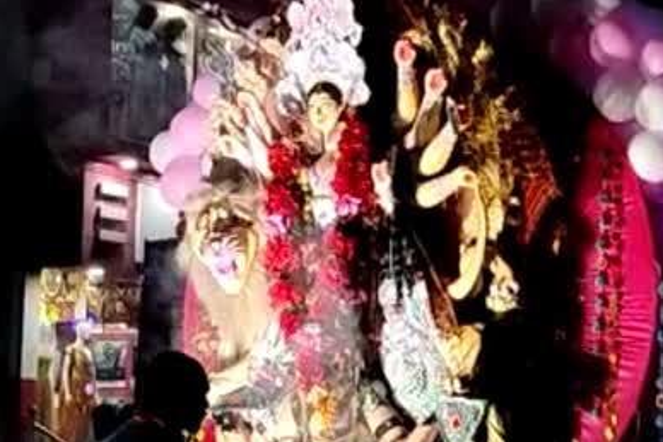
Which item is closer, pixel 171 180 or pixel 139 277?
pixel 171 180

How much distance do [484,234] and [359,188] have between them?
0.92 metres

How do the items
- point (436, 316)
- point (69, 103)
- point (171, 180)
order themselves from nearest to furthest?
point (436, 316)
point (171, 180)
point (69, 103)

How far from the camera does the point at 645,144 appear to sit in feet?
32.8

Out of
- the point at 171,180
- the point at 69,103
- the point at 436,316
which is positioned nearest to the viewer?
the point at 436,316

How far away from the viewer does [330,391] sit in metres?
10.5

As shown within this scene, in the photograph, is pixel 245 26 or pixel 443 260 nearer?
pixel 443 260

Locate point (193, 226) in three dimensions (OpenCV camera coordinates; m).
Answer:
(-1.03, 0.04, 11.60)

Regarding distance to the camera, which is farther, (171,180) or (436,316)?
(171,180)

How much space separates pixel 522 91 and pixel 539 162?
53cm

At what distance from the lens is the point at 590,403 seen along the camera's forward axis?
10.1 meters

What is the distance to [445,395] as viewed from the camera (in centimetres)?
997

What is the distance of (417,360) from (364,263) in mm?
796

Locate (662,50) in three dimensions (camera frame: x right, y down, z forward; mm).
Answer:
(2278, -1182, 10376)

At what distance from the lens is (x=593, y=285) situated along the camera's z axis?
401 inches

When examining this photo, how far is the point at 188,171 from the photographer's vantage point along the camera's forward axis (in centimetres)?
1190

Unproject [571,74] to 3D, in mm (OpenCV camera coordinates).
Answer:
(1663, -1022, 10477)

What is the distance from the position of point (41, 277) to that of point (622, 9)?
9.78 metres

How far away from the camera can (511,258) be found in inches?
397

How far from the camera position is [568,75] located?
1049cm

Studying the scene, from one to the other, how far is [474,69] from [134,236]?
893 cm

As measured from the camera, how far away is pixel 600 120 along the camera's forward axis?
10.3 m

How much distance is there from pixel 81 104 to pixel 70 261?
6.03 ft
